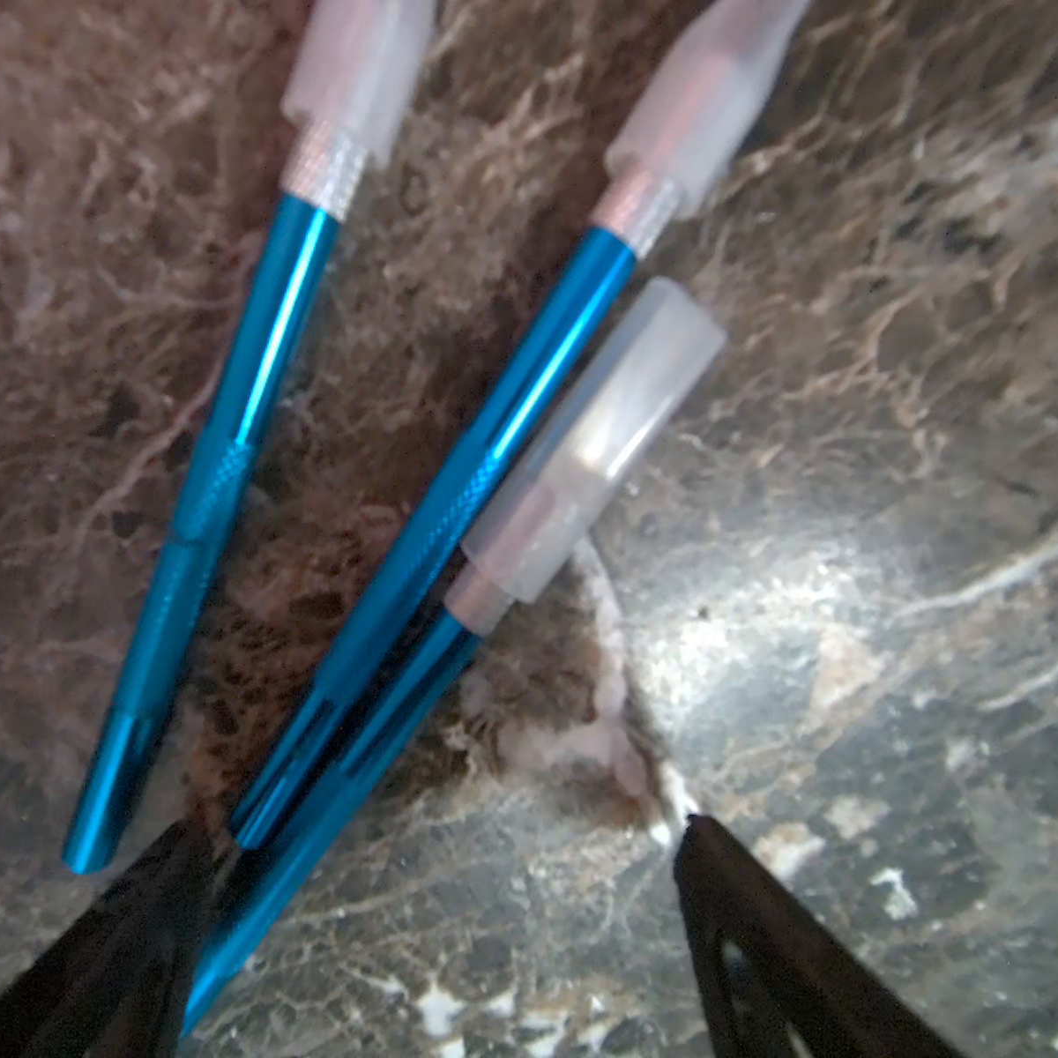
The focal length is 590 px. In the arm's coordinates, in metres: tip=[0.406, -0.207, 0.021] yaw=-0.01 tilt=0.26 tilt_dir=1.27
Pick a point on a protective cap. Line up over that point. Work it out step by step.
Protective cap: at (365, 38)
Going straight down, the gripper lands at: (439, 822)
Offset right in the picture ≈ -0.008 m
Offset up in the picture ≈ 0.102 m
Picture right, in the arm's axes = (cos(yaw), sin(yaw)) = (cos(-0.01), sin(-0.01)) = (1.000, -0.010)
Picture up, in the arm's axes = (-sin(yaw), cos(yaw)) = (0.010, 1.000)
Move = offset right × picture right + offset up × picture up = -0.008 × (1.000, -0.010) + 0.102 × (0.010, 1.000) = (-0.007, 0.102) m
Target = tip + move = (0.406, -0.207) + (-0.007, 0.102) = (0.399, -0.105) m
Length of the move = √((-0.007)² + 0.102²) = 0.102 m
Lined up to begin with (within 0.02 m)? 0.102 ≥ 0.02, so no
